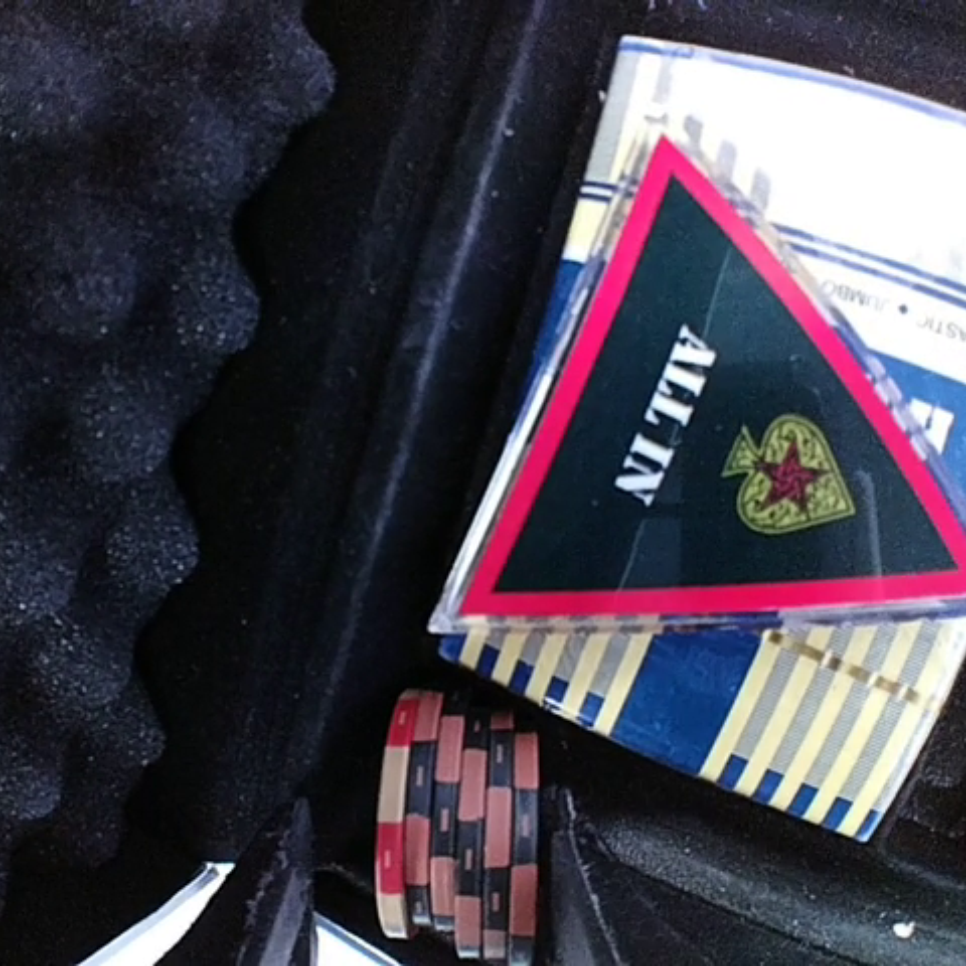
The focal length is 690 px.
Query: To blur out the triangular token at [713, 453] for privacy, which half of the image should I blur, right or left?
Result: right
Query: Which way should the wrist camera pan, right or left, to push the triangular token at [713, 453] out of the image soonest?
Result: left
